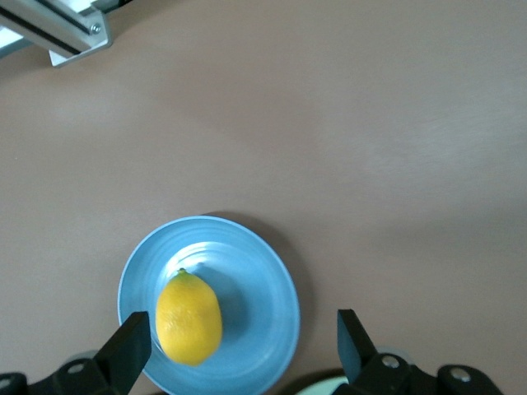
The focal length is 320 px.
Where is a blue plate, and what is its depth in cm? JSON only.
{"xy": [218, 250], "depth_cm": 33.6}
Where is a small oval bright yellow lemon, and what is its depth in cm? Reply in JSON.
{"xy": [187, 309], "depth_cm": 29.2}
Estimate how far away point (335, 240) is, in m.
0.325
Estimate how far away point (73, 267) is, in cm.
39.1
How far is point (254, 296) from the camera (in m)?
0.329
